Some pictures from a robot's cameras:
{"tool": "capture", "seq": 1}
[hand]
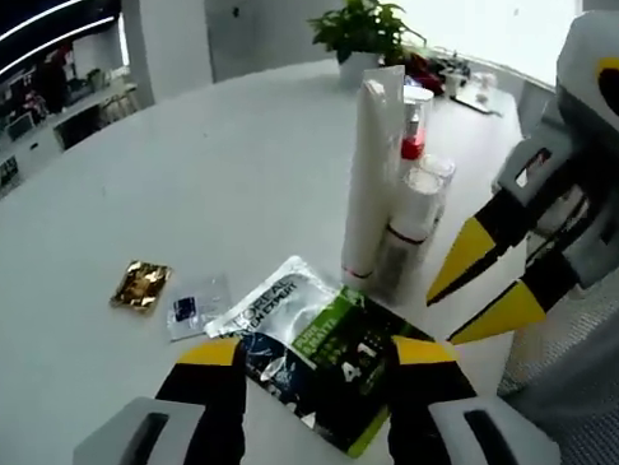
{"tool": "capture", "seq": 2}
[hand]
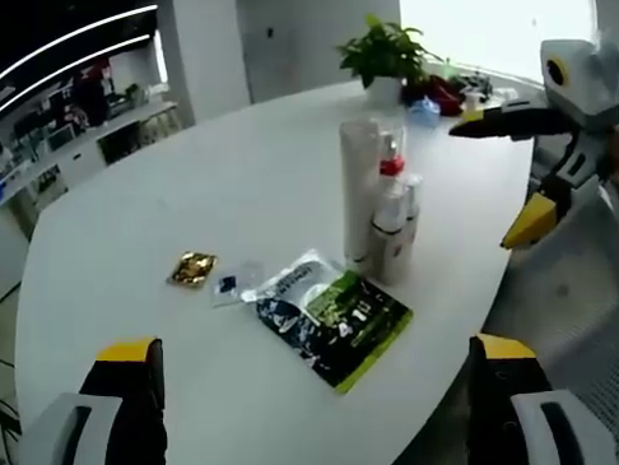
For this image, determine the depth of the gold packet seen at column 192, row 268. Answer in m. 0.36 metres
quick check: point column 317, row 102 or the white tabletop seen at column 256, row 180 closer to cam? the white tabletop seen at column 256, row 180
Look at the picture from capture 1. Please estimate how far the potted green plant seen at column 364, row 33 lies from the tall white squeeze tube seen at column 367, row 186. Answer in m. 0.80 metres
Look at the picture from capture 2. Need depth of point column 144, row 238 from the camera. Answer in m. 0.42 metres
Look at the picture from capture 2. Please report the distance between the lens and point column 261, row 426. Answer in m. 0.19 metres
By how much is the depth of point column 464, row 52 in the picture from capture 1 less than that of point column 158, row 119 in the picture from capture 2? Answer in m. 1.14 metres
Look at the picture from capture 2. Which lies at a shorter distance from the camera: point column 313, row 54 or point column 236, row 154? point column 236, row 154
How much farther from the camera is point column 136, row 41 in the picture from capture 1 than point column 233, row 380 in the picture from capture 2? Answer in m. 1.43 metres
